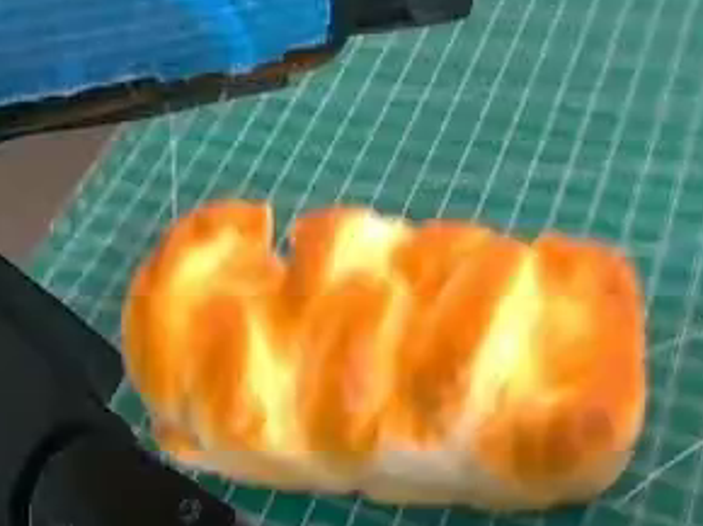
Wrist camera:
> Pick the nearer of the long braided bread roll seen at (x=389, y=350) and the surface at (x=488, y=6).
the long braided bread roll seen at (x=389, y=350)
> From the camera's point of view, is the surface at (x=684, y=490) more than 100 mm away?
yep
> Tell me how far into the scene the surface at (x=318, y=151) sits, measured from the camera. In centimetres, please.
27.9 cm
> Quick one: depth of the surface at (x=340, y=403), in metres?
0.189 m
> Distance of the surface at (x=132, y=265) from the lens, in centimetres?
26.4 cm
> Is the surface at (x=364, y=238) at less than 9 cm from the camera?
nope
